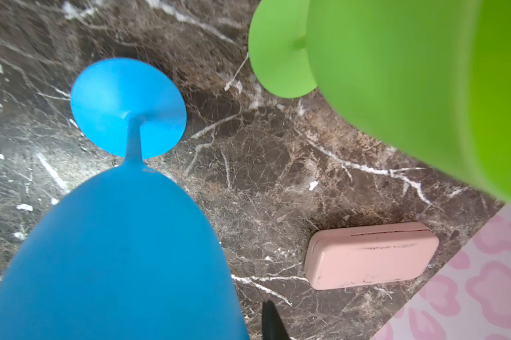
(1) How far ahead along the tool axis is the pink case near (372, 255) from the TCP? A rough figure will do.
Solution: about 14 cm
(2) Would lining up on the disc near (102, 96) mean heading right?
Solution: no
(3) Would the jaws have to travel up or down in the wrist-cam image to be aimed directly at the disc near (102, 96)?
Solution: up
